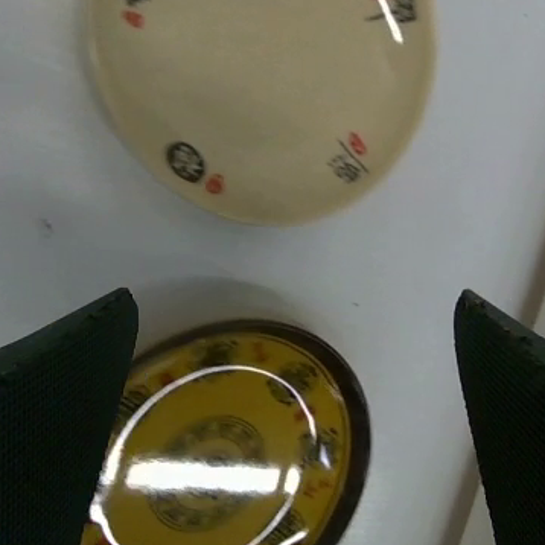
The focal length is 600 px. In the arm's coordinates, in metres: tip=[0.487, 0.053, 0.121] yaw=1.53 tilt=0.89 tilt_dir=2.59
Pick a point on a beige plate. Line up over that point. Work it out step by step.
Beige plate: at (259, 14)
Where the gripper would land: (165, 240)
Gap right in the picture ≈ 0.039 m
Gap up in the picture ≈ 0.091 m
Picture right, in the arm's axes = (cos(yaw), sin(yaw)) = (cos(1.53), sin(1.53)) = (0.041, 0.999)
Picture up, in the arm's axes = (-sin(yaw), cos(yaw)) = (-0.999, 0.041)
Move = gap right × picture right + gap up × picture up = 0.039 × (0.041, 0.999) + 0.091 × (-0.999, 0.041) = (-0.089, 0.043) m
New position = tip + move = (0.487, 0.053) + (-0.089, 0.043) = (0.398, 0.096) m
Distance to move = √((-0.089)² + 0.043²) = 0.099 m
Lined up before the move (within 0.02 m)? 0.099 ≥ 0.02, so no
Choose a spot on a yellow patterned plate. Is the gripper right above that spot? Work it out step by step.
Yellow patterned plate: at (232, 478)
Where the gripper would land: (165, 240)
Gap right in the picture ≈ 0.029 m
Gap up in the picture ≈ -0.112 m
Picture right, in the arm's axes = (cos(yaw), sin(yaw)) = (cos(1.53), sin(1.53)) = (0.041, 0.999)
Picture up, in the arm's axes = (-sin(yaw), cos(yaw)) = (-0.999, 0.041)
Move = gap right × picture right + gap up × picture up = 0.029 × (0.041, 0.999) + (-0.112) × (-0.999, 0.041) = (0.113, 0.024) m
New position = tip + move = (0.487, 0.053) + (0.113, 0.024) = (0.600, 0.077) m
Distance to move = √(0.113² + 0.024²) = 0.116 m
Lined up (within 0.02 m)? 0.116 ≥ 0.02, so no
